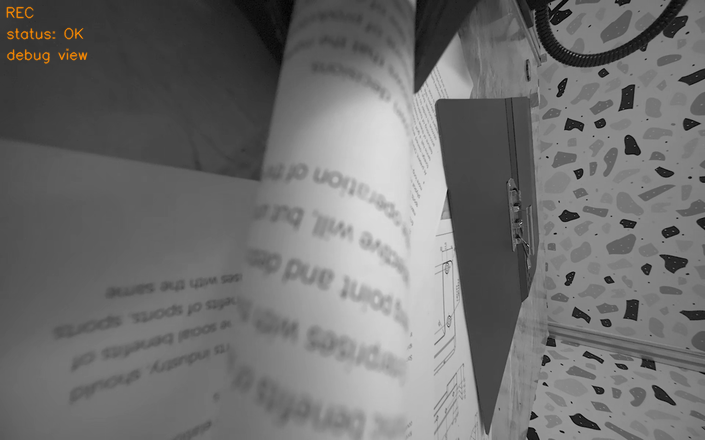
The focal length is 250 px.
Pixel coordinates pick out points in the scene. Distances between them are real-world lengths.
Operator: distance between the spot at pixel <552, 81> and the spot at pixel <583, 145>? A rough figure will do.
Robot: 0.19 metres
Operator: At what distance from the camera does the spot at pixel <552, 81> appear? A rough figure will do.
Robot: 0.68 metres
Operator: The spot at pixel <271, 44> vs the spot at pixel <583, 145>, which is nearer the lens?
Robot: the spot at pixel <271, 44>
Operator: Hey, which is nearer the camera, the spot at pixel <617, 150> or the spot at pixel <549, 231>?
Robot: the spot at pixel <617, 150>
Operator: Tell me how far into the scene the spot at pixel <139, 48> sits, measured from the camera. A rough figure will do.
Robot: 0.06 metres
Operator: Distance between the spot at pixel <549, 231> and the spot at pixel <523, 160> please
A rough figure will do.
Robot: 0.45 metres
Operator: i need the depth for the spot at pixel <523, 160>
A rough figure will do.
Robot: 0.41 metres
